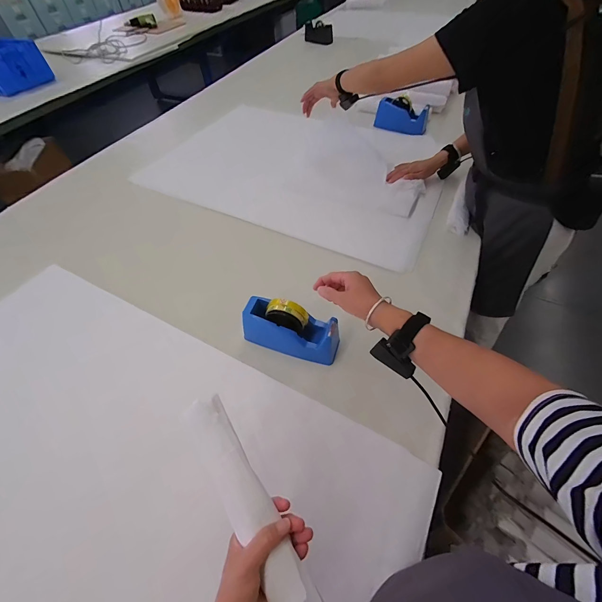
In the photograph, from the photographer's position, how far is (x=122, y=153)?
122.8 cm

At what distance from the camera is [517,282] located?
0.902 metres

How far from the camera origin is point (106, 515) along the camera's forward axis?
0.525m

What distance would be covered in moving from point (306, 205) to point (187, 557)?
3.168 feet

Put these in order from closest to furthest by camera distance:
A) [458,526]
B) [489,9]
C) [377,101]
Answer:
[489,9] < [458,526] < [377,101]

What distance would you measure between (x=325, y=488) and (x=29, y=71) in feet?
9.283

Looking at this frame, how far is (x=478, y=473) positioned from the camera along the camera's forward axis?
112.6 cm

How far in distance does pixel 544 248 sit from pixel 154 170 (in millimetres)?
1446

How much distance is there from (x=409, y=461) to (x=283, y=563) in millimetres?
282

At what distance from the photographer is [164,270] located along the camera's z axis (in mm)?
812

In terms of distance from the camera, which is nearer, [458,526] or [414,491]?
[414,491]

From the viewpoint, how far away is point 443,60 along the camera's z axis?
60.8 cm

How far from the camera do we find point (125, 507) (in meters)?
0.550

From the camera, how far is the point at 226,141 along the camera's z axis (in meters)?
1.364

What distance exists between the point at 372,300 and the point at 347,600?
0.434 meters

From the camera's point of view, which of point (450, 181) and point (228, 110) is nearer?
point (450, 181)

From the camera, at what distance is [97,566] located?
488mm

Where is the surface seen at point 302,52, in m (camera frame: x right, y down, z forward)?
(0.011, -1.726, 2.039)

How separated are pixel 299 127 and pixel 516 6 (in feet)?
2.945

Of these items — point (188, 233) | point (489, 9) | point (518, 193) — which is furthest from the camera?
point (188, 233)

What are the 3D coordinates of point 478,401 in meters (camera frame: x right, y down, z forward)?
(0.221, 0.124, 0.365)

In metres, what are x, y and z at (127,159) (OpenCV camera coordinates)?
(-0.724, -0.592, 1.227)
